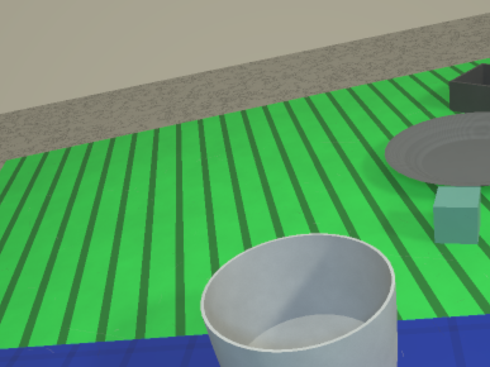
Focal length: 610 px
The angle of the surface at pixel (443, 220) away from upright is 0 deg.
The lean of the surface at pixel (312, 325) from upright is 90 deg.
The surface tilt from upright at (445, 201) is 88 deg.
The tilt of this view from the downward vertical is 65 deg.
